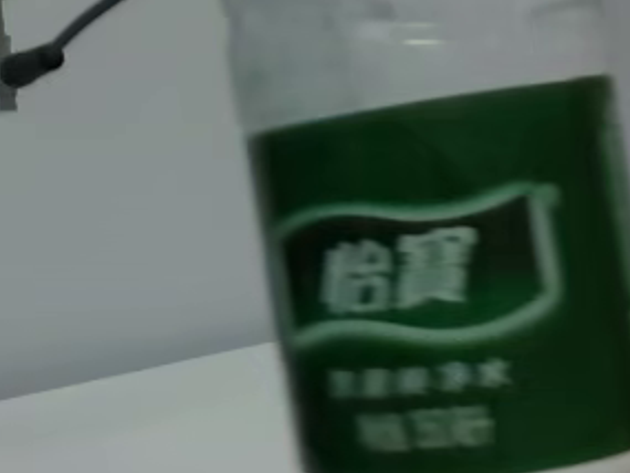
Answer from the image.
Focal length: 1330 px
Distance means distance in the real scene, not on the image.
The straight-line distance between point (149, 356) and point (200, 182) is 4.5 inches.
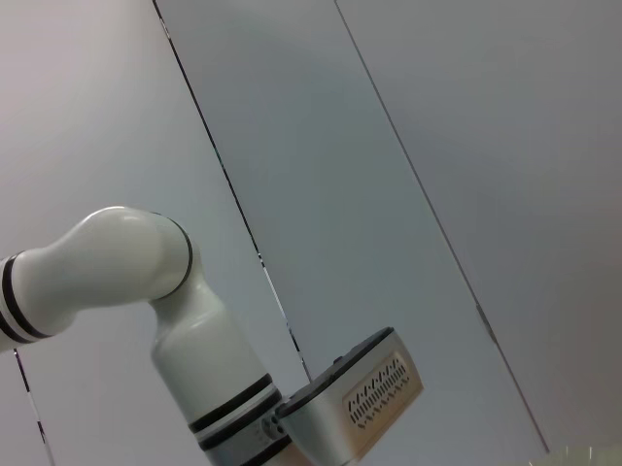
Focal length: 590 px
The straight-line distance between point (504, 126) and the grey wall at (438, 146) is 3.6 inches.
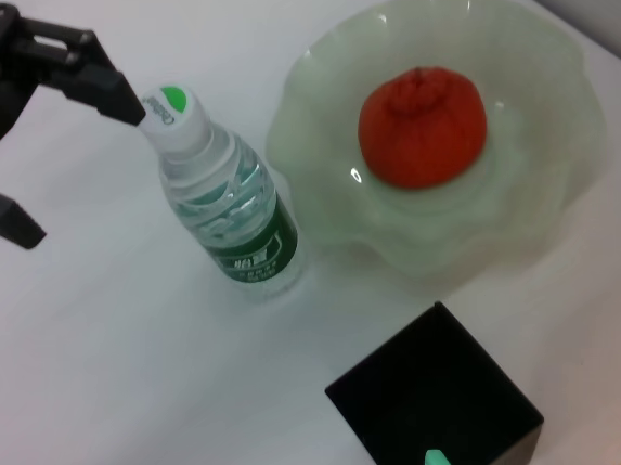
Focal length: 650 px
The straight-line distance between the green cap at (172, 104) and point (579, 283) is 10.7 inches.
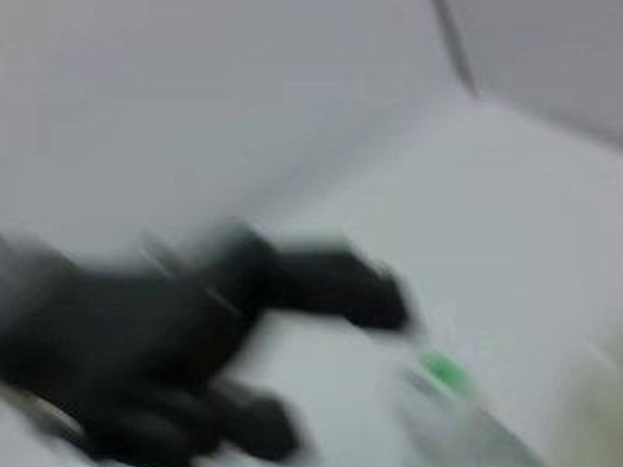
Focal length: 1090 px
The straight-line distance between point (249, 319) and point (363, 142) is 22.6 inches.
